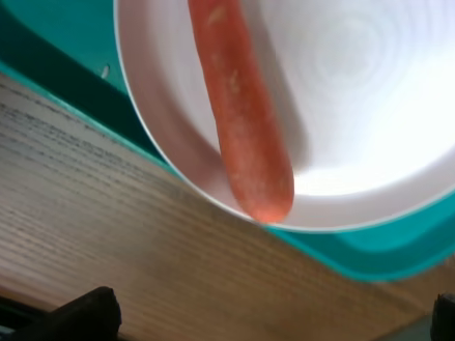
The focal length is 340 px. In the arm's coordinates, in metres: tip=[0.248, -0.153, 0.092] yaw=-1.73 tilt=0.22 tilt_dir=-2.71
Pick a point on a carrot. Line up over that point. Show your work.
Carrot: pixel (253, 153)
Where the gripper would land: (256, 173)
Error right in the picture ≈ 0.000 m
Error up in the picture ≈ 0.009 m
Picture right, in the arm's axes = (cos(yaw), sin(yaw)) = (cos(-1.73), sin(-1.73)) = (-0.159, -0.987)
Picture up, in the arm's axes = (-sin(yaw), cos(yaw)) = (0.987, -0.159)
Move = error right · picture right + error up · picture up = 0.000 · (-0.159, -0.987) + 0.009 · (0.987, -0.159) = (0.009, -0.001) m
Goal = tip + move = (0.248, -0.153) + (0.009, -0.001) = (0.257, -0.154) m
Distance to move = √(0.009² + (-0.001)²) = 0.009 m
Lined up to begin with (within 0.02 m)? 0.009 < 0.02, so yes
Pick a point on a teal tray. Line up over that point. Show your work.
Teal tray: pixel (44, 39)
Where the gripper would land: (256, 173)
Error right in the picture ≈ -0.083 m
Error up in the picture ≈ 0.050 m
Picture right, in the arm's axes = (cos(yaw), sin(yaw)) = (cos(-1.73), sin(-1.73)) = (-0.159, -0.987)
Picture up, in the arm's axes = (-sin(yaw), cos(yaw)) = (0.987, -0.159)
Move = error right · picture right + error up · picture up = -0.083 · (-0.159, -0.987) + 0.050 · (0.987, -0.159) = (0.063, 0.074) m
Goal = tip + move = (0.248, -0.153) + (0.063, 0.074) = (0.311, -0.079) m
Distance to move = √(0.063² + 0.074²) = 0.097 m
Lined up to begin with (within 0.02 m)? 0.097 ≥ 0.02, so no
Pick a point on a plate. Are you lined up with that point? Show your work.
Plate: pixel (413, 82)
Where the gripper would land: (256, 173)
Error right in the picture ≈ 0.078 m
Error up in the picture ≈ 0.029 m
Picture right, in the arm's axes = (cos(yaw), sin(yaw)) = (cos(-1.73), sin(-1.73)) = (-0.159, -0.987)
Picture up, in the arm's axes = (-sin(yaw), cos(yaw)) = (0.987, -0.159)
Move = error right · picture right + error up · picture up = 0.078 · (-0.159, -0.987) + 0.029 · (0.987, -0.159) = (0.016, -0.082) m
Goal = tip + move = (0.248, -0.153) + (0.016, -0.082) = (0.264, -0.235) m
Distance to move = √(0.016² + (-0.082)²) = 0.084 m
Lined up (within 0.02 m)? 0.084 ≥ 0.02, so no
